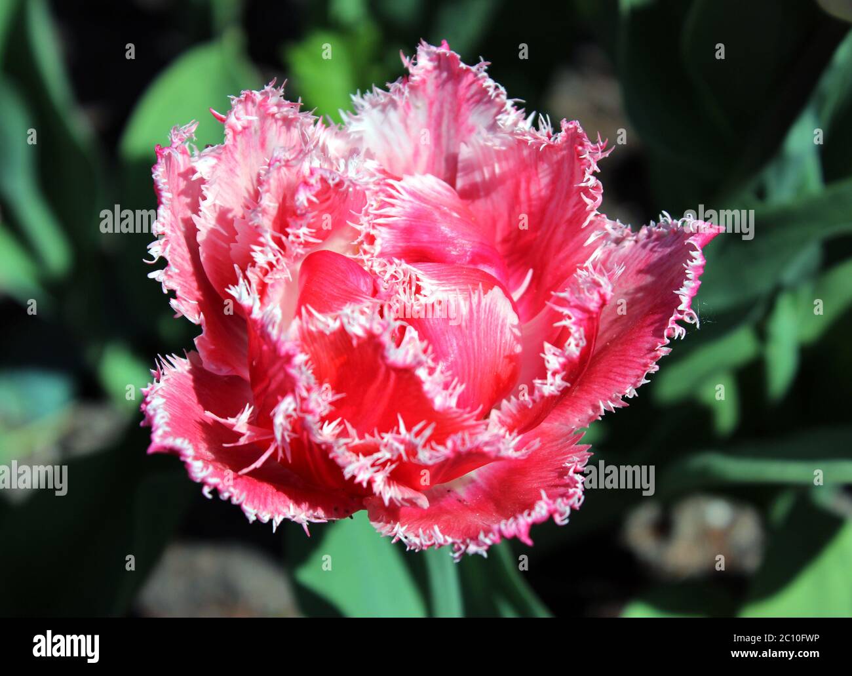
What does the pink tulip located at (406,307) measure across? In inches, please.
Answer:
3.2 in
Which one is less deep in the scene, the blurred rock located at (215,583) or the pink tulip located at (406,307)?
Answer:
the pink tulip
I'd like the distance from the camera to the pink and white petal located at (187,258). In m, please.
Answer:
0.205 m
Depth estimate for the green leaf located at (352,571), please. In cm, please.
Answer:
26.1 cm
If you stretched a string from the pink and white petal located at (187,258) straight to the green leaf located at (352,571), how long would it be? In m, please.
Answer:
0.086 m
